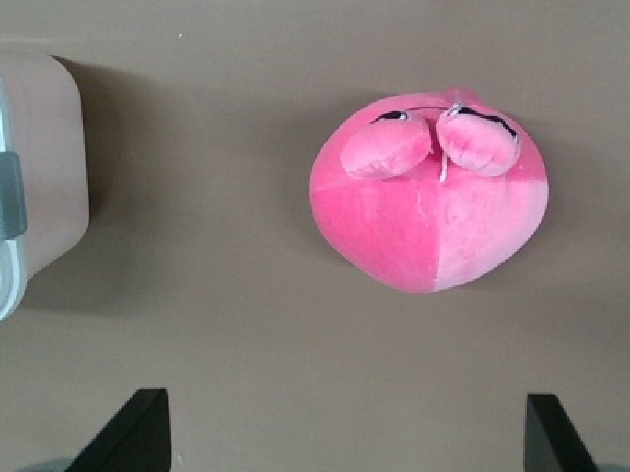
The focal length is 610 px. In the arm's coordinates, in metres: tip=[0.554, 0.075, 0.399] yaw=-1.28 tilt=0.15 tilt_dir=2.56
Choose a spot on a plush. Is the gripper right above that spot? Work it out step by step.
Plush: at (430, 181)
Where the gripper would land: (417, 194)
Error right in the image ≈ 0.008 m
Error up in the image ≈ 0.010 m
Image right, in the arm's axes = (cos(yaw), sin(yaw)) = (cos(-1.28), sin(-1.28)) = (0.287, -0.958)
Image up, in the arm's axes = (-sin(yaw), cos(yaw)) = (0.958, 0.287)
Move = error right × image right + error up × image up = 0.008 × (0.287, -0.958) + 0.010 × (0.958, 0.287) = (0.012, -0.005) m
New position = tip + move = (0.554, 0.075) + (0.012, -0.005) = (0.566, 0.070) m
Length of the move = √(0.012² + (-0.005)²) = 0.013 m
Lined up (within 0.02 m)? 0.013 < 0.02, so yes
